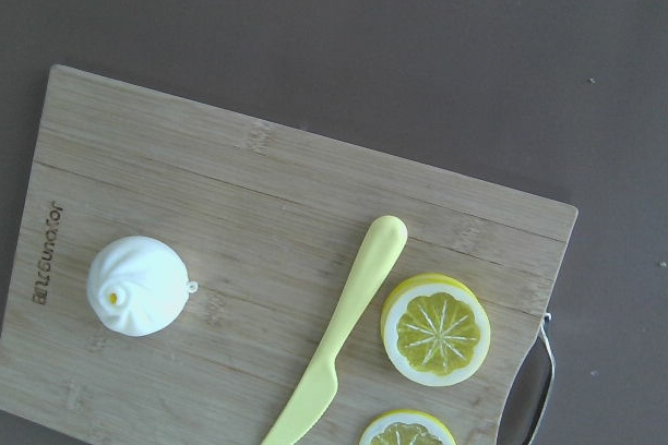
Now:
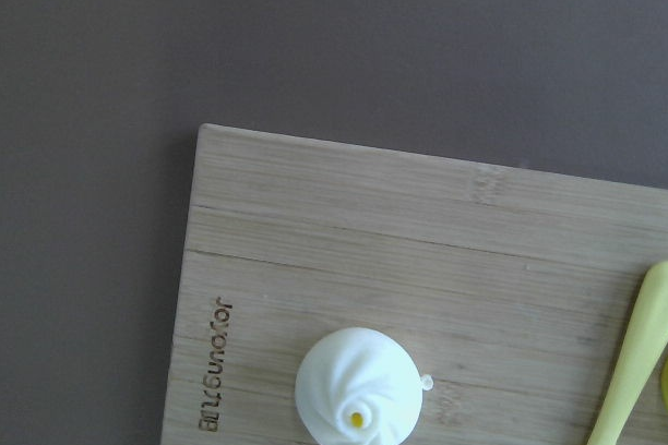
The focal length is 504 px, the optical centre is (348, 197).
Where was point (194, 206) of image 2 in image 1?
[42, 128]
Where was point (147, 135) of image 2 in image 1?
[23, 70]
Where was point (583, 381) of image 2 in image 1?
[319, 306]
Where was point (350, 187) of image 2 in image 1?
[156, 126]
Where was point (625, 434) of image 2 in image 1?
[349, 355]
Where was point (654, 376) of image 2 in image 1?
[373, 310]
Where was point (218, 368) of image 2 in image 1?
[49, 256]
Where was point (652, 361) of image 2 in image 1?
[367, 296]
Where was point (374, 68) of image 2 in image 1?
[194, 33]
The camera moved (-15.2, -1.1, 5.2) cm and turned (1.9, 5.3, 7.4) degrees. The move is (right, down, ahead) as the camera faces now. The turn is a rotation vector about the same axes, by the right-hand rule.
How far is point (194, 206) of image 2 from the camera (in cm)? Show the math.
Match in image 1: (42, 128)
Lens distortion: small
With the camera's turn undone = (42, 128) rotated by (-1.9, -5.3, -7.4) degrees = (-31, 187)
Disparity in x = -31 − 194 = -225 px
Pixels from centre = -31 − 348 = -379 px
Depth = (focal length × move right − pixels from centre × move ahead) / disparity = (504 × (-15.2) − (-379) × 5.2) / (-225) = (-7660.8 − (-1970.8)) / (-225) = -5690 / (-225) = 25.3 cm
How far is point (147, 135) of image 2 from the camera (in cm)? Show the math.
Match in image 1: (23, 70)
Lens distortion: small
With the camera's turn undone = (23, 70) rotated by (-1.9, -5.3, -7.4) degrees = (-59, 128)
Disparity in x = -59 − 147 = -206 px
Pixels from centre = -59 − 348 = -407 px
Depth = (focal length × move right − pixels from centre × move ahead) / disparity = (504 × (-15.2) − (-407) × 5.2) / (-206) = (-7660.8 − (-2116.4)) / (-206) = -5544.4 / (-206) = 26.9 cm
